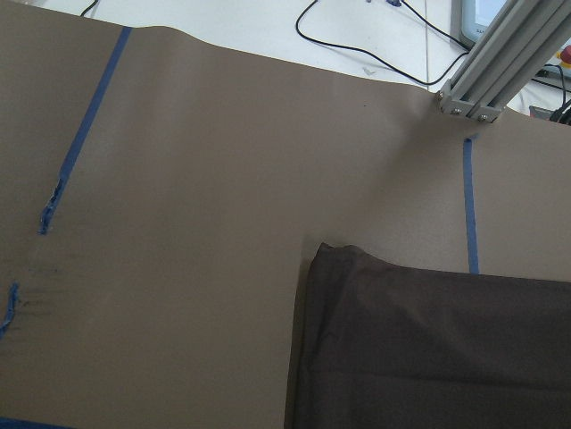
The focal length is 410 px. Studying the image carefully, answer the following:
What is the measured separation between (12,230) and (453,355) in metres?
0.397

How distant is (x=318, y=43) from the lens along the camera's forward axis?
2.132ft

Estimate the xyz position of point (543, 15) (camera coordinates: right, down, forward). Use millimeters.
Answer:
(227, -177, 363)

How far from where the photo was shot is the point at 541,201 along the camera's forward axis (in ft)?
1.489

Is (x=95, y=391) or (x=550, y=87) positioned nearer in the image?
(x=95, y=391)

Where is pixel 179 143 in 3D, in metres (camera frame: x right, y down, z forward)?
(-0.106, -0.073, 0.415)

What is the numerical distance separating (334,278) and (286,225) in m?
0.067

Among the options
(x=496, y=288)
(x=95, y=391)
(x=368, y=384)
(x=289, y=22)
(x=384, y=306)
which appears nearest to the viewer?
(x=95, y=391)

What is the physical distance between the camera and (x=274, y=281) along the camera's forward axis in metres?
0.371

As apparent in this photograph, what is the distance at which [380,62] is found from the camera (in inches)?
25.72

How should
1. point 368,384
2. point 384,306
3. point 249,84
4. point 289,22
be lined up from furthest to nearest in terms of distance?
point 289,22 → point 249,84 → point 384,306 → point 368,384

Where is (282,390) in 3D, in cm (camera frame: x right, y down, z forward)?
(-0.3, 13.9, 33.3)

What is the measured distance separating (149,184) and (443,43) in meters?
0.557

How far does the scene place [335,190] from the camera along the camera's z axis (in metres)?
0.420

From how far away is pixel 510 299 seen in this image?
39.8 cm

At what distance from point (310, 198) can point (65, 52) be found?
0.304 metres

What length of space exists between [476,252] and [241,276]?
23.6 centimetres

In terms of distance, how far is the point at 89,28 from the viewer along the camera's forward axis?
18.05 inches

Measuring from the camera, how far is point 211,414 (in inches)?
12.52

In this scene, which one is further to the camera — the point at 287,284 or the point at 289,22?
the point at 289,22

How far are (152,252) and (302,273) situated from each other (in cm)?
13.5

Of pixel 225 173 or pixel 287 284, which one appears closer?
pixel 287 284

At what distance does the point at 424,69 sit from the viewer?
2.166 feet
